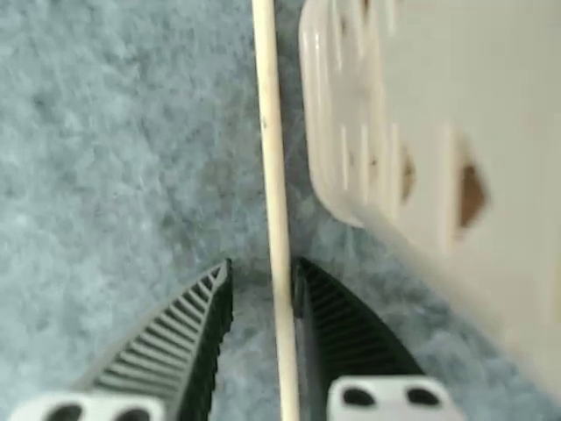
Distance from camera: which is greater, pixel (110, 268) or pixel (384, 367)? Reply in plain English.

Comparing pixel (384, 367) and pixel (110, 268), the more distant object is pixel (110, 268).

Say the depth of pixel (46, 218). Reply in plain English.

From the viewpoint of this photo, pixel (46, 218) is 14.0 cm away.

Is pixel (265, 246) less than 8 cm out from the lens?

no

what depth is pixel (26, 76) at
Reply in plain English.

Pixel (26, 76) appears at a camera distance of 12.8 cm.

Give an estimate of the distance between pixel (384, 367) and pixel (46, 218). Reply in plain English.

The estimated distance from pixel (46, 218) to pixel (384, 367) is 12.1 cm.

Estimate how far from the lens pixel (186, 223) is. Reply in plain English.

The scene depth at pixel (186, 223) is 14.1 cm.

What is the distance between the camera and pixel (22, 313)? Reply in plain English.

From the lens, pixel (22, 313) is about 15.1 cm away.

